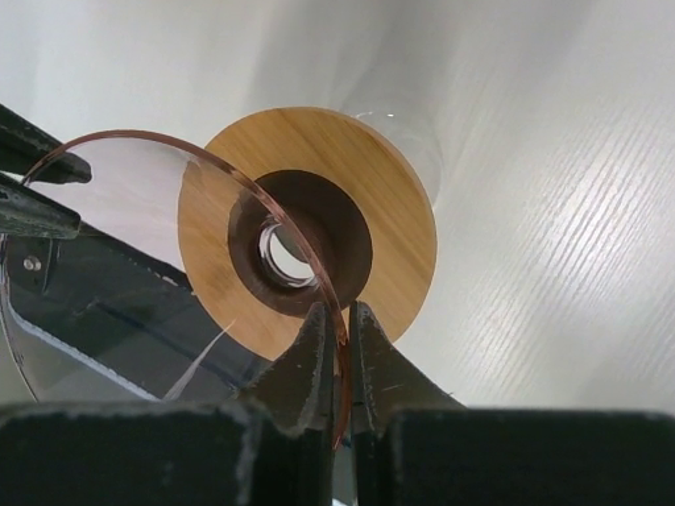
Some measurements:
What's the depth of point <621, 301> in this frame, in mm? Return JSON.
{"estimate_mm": 330}
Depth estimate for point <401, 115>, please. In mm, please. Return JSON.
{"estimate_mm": 336}
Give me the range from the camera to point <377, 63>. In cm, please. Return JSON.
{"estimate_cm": 33.1}
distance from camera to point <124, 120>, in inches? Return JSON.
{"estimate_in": 15.8}
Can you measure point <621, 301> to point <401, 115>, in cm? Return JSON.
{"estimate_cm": 18.8}
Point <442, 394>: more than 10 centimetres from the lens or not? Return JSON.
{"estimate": false}
